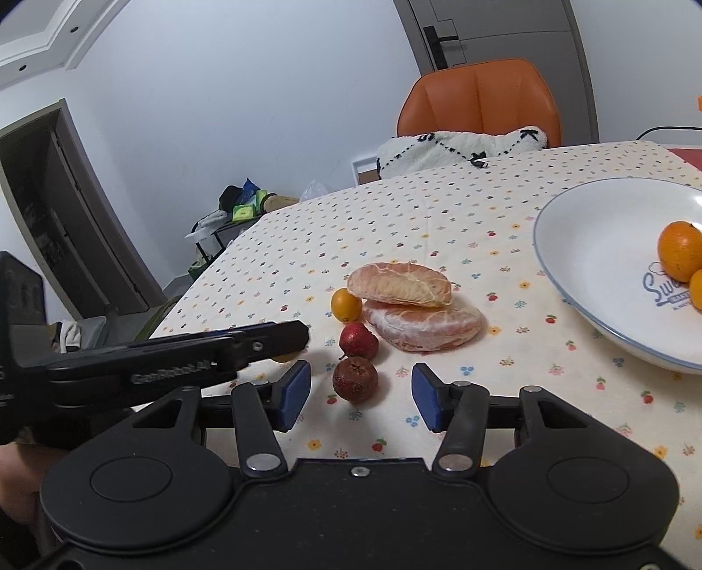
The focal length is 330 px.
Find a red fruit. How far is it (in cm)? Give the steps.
Location: (356, 341)
Edges: (339, 337), (378, 343)
Size in pixels = √((378 - 339)² + (343 - 337)²) = 39 px
Real size ≈ 2.4 cm
Distance = focal length × real size / size in pixels = 330 × 2.4 / 39 = 20.3 cm
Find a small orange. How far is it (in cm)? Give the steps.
Location: (347, 307)
Edges: (332, 296), (358, 316)
Size in pixels = √((358 - 332)² + (316 - 296)²) = 33 px
Real size ≈ 2.5 cm
Distance = focal length × real size / size in pixels = 330 × 2.5 / 33 = 25.0 cm
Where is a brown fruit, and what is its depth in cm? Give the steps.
Location: (354, 380)
Edges: (355, 356), (355, 403)
Size in pixels = 403 - 356 = 47 px
Real size ≈ 2.7 cm
Distance = focal length × real size / size in pixels = 330 × 2.7 / 47 = 19.0 cm
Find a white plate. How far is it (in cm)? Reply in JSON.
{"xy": [596, 236], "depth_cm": 20.1}
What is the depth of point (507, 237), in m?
0.264
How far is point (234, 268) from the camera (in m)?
0.424
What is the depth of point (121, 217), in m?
2.093
